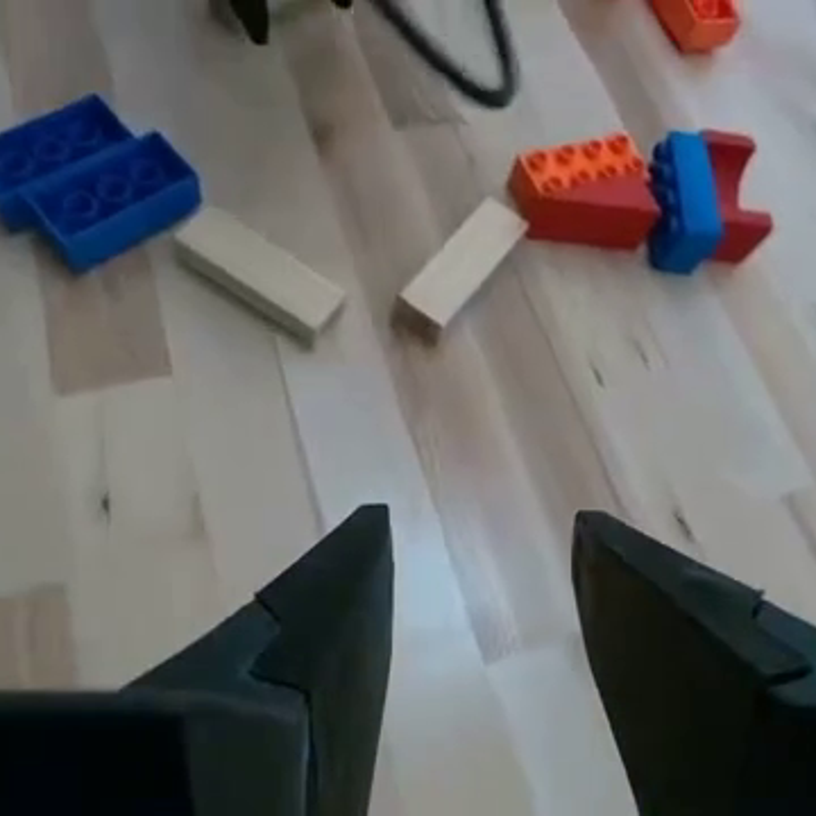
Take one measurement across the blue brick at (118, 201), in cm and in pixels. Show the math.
Actual size ≈ 3.9 cm
Edges: (96, 156), (139, 241)
Size in pixels = sqrt((139 - 96)^2 + (241 - 156)^2) = 95 px
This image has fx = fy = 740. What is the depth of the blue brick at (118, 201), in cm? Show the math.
Depth = focal length * actual size / size in pixels = 740 * 3.9 / 95 = 30.4 cm
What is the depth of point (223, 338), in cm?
31.3
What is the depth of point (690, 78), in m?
0.44
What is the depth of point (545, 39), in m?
0.43
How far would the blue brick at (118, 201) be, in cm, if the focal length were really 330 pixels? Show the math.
Depth = focal length * actual size / size in pixels = 330 * 3.9 / 95 = 13.5 cm
